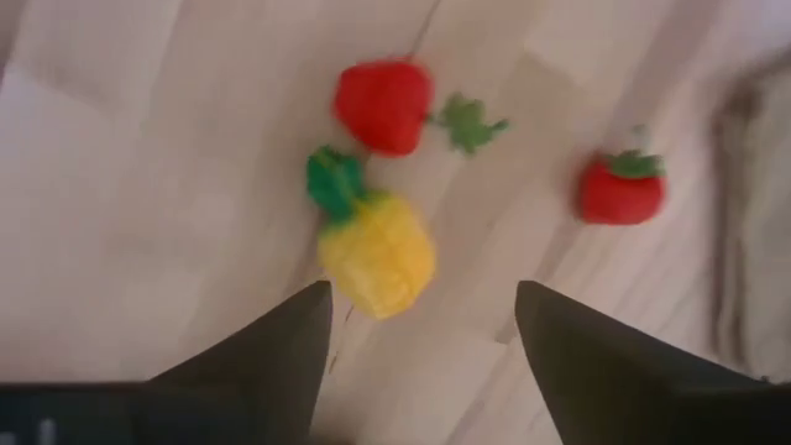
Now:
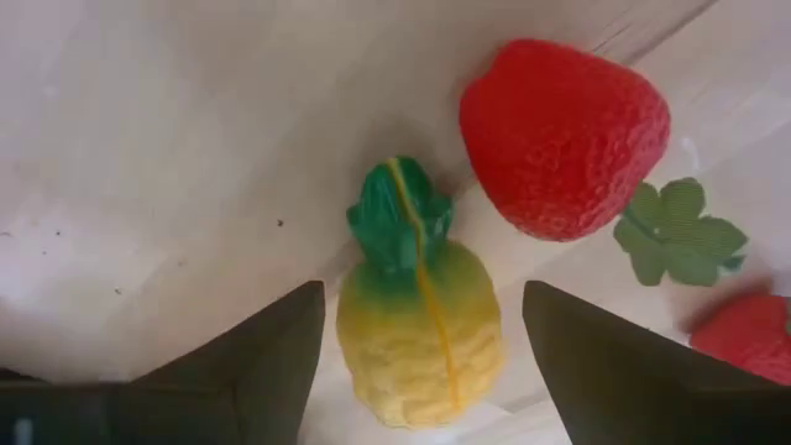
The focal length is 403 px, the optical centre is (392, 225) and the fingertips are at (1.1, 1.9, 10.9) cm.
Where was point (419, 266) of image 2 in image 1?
[352, 198]
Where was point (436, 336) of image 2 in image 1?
[373, 229]
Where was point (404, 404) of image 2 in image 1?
[372, 284]
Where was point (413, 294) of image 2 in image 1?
[354, 214]
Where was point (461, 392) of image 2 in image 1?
[404, 261]
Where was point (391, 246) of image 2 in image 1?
[331, 192]
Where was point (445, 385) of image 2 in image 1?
[390, 258]
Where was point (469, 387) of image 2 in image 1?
[408, 257]
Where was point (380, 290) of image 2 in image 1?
[333, 220]
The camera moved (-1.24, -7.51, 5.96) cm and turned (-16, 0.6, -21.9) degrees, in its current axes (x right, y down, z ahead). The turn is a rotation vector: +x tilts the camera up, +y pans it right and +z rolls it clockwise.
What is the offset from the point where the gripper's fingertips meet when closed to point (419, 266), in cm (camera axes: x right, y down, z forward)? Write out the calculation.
Same point in image 1: (352, 198)
Lens distortion: small
With the camera's turn undone = (352, 198) rotated by (16, -0.6, 21.9) degrees = (381, 67)
Parallax in y = 67 - 266 = -199 px
Pixels from centre = 67 - 225 = -158 px
Depth = (focal length * move down - pixels from centre * move ahead) / parallax = (403 * (-7.51) - (-158) * 5.96) / (-199) = (-3026.53 - (-941.68)) / (-199) = -2084.85 / (-199) = 10.5 cm
Right of the camera = (x - centre x) * depth / focal length = (419 - 392) * 10.5 / 403 = 0.7 cm
Down from the camera = (y - centre y) * depth / focal length = (266 - 225) * 10.5 / 403 = 1.1 cm
Offset = (right, down, depth) - fingertips = (0.7, 1.1, 10.5) - (1.1, 1.9, 10.9) = (-0.4, -0.8, -0.4) cm
Between the fingers? yes
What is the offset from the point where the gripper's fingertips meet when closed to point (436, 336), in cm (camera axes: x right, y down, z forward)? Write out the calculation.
Same point in image 1: (373, 229)
Lens distortion: small
With the camera's turn undone = (373, 229) rotated by (16, -0.6, 21.9) degrees = (390, 108)
Parallax in y = 108 - 336 = -228 px
Pixels from centre = 108 - 225 = -117 px
Depth = (focal length * move down - pixels from centre * move ahead) / parallax = (403 * (-7.51) - (-117) * 5.96) / (-228) = (-3026.53 - (-697.32)) / (-228) = -2329.21 / (-228) = 10.2 cm
Right of the camera = (x - centre x) * depth / focal length = (436 - 392) * 10.2 / 403 = 1.1 cm
Down from the camera = (y - centre y) * depth / focal length = (336 - 225) * 10.2 / 403 = 2.8 cm
Offset = (right, down, depth) - fingertips = (1.1, 2.8, 10.2) - (1.1, 1.9, 10.9) = (0.0, 0.9, -0.7) cm
Between the fingers? yes
